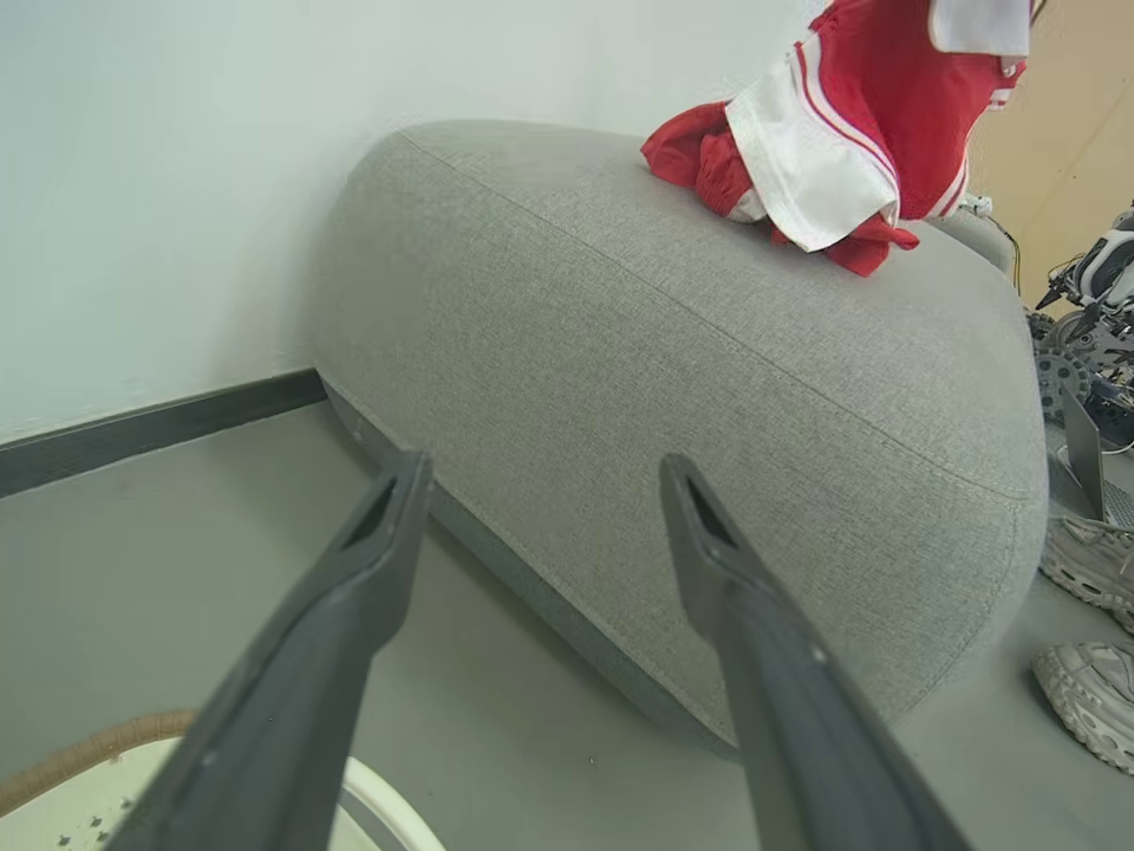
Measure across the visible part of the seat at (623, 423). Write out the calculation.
Real size ≈ 54.0 cm
Edge pixels: (303, 324), (1038, 552)
Apparent size = sqrt((1038 - 303)^2 + (552 - 324)^2) = 770 px
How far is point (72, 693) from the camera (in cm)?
34.9
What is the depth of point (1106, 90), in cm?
207.9
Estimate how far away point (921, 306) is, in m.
0.397
